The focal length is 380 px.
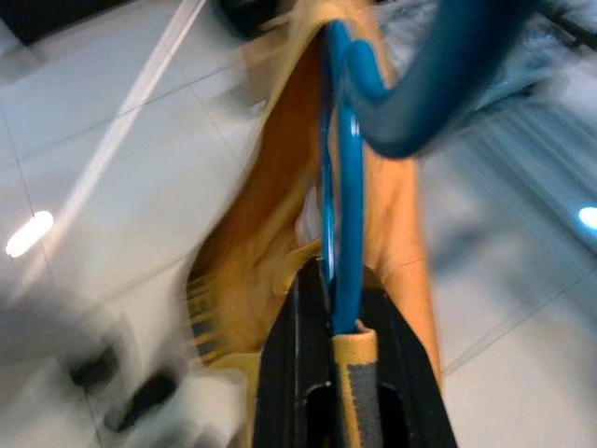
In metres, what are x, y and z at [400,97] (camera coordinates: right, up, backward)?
(0.015, 0.018, -0.057)

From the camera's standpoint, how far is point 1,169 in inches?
40.81

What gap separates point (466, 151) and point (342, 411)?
1.05 meters

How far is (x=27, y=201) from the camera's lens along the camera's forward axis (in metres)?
0.99

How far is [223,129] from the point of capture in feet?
3.52

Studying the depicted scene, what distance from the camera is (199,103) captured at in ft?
3.67

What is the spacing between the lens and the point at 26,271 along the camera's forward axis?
0.91 m

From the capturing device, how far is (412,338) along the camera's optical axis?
0.08 m

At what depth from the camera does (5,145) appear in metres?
1.07

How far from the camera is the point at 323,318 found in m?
0.07

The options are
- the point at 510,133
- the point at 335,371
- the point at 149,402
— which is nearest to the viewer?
the point at 335,371

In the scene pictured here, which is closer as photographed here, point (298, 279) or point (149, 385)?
point (298, 279)

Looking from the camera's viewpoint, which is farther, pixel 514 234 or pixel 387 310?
pixel 514 234

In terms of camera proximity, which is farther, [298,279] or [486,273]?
[486,273]

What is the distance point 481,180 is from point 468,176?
0.108 ft

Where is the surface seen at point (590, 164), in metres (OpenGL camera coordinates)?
(0.732, 0.138, -0.944)

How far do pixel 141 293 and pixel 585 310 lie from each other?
3.305 ft

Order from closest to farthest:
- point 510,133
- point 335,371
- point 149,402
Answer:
point 335,371
point 149,402
point 510,133

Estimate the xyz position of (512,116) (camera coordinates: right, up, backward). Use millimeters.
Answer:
(587, 283, -1029)

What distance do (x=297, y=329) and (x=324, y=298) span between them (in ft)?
0.04

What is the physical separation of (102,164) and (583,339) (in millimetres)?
1257

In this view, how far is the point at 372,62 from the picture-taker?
68mm

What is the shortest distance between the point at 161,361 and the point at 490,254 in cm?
78.8
